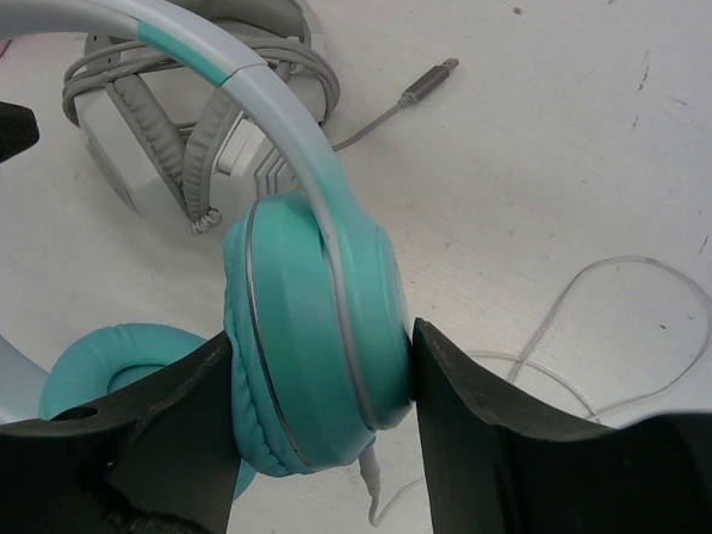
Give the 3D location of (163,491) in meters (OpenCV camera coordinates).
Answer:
(-0.032, 0.037, 0.076)

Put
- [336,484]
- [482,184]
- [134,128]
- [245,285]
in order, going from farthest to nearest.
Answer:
[482,184]
[336,484]
[134,128]
[245,285]

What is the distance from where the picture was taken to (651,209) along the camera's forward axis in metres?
0.348

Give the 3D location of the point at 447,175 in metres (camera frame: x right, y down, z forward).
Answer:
(0.070, -0.070, 0.359)

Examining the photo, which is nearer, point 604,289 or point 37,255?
point 604,289

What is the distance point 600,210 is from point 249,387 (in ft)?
1.057

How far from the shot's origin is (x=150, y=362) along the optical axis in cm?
19.6

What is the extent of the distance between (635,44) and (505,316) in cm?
23.8

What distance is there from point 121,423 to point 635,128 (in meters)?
0.404

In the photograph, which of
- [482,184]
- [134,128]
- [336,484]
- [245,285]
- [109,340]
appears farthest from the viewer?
[482,184]

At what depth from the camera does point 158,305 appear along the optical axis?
1.170 feet

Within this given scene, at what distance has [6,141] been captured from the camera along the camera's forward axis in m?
0.157

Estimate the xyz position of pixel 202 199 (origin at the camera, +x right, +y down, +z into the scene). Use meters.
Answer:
(-0.092, -0.040, 0.278)

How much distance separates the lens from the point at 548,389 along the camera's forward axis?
1.096 feet

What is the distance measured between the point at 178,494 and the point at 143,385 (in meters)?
0.021

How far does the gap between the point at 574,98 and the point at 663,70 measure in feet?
0.238

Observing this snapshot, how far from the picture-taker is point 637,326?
0.337 meters

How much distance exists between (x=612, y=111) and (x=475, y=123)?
106mm

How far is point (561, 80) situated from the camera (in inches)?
14.38

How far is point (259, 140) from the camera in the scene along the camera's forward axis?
26.8cm

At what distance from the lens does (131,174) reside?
0.276 m

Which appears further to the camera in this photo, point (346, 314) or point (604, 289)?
point (604, 289)

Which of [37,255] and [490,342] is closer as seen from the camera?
[490,342]
